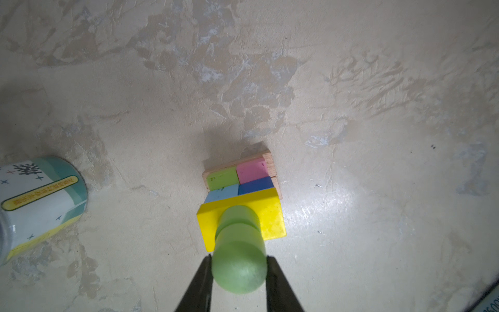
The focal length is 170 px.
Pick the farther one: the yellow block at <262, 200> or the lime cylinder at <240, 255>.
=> The yellow block is the more distant one.
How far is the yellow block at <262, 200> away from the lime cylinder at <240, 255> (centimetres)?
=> Somewhere around 4.1 cm.
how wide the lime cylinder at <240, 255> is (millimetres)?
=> Best guess: 27 mm.
